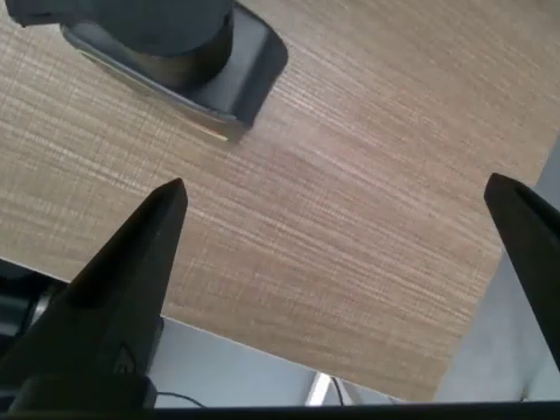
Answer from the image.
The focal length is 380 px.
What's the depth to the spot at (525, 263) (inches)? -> The z-distance from the camera to the spot at (525, 263) is 3.9 inches.
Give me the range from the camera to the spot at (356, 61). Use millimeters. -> Relative to the camera, the spot at (356, 61) sits at a depth of 240 millimeters.
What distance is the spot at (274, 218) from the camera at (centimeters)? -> Relative to the camera, the spot at (274, 218) sits at a depth of 24.3 centimeters.
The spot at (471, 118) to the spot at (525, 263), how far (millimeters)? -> The vector from the spot at (471, 118) to the spot at (525, 263) has a length of 191 millimeters.
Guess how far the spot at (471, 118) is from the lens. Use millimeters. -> From the lens, the spot at (471, 118) is about 259 millimeters away.
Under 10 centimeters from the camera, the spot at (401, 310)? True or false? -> false
